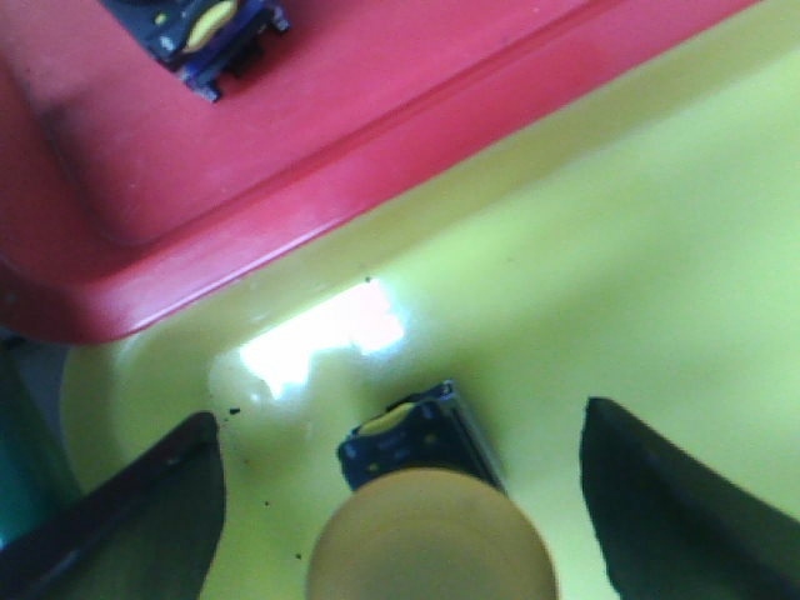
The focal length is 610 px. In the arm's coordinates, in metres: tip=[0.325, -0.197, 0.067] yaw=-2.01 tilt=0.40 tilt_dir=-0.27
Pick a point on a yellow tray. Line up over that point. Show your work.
Yellow tray: at (609, 253)
Spot straight below the gripper: (411, 454)
Error right in the image: about 0.050 m
Error up in the image: about 0.041 m
Image right, in the arm's axes = (cos(yaw), sin(yaw)) = (cos(-2.01), sin(-2.01)) = (-0.425, -0.905)
Image up, in the arm's axes = (-sin(yaw), cos(yaw)) = (0.905, -0.425)
Move = error right * image right + error up * image up = 0.050 * (-0.425, -0.905) + 0.041 * (0.905, -0.425) = (0.016, -0.063) m
New position = tip + move = (0.325, -0.197) + (0.016, -0.063) = (0.341, -0.260) m
Distance to move = sqrt(0.016^2 + (-0.063)^2) = 0.065 m
Lined up before the move (within 0.02 m)? 0.065 >= 0.02, so no
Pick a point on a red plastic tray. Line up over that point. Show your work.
Red plastic tray: at (145, 194)
Spot straight below the gripper: (411, 454)
Error right in the image: about -0.076 m
Error up in the image: about 0.060 m
Image right, in the arm's axes = (cos(yaw), sin(yaw)) = (cos(-2.01), sin(-2.01)) = (-0.425, -0.905)
Image up, in the arm's axes = (-sin(yaw), cos(yaw)) = (0.905, -0.425)
Move = error right * image right + error up * image up = -0.076 * (-0.425, -0.905) + 0.060 * (0.905, -0.425) = (0.087, 0.043) m
New position = tip + move = (0.325, -0.197) + (0.087, 0.043) = (0.412, -0.154) m
Distance to move = sqrt(0.087^2 + 0.043^2) = 0.097 m
Lined up before the move (within 0.02 m)? 0.097 >= 0.02, so no
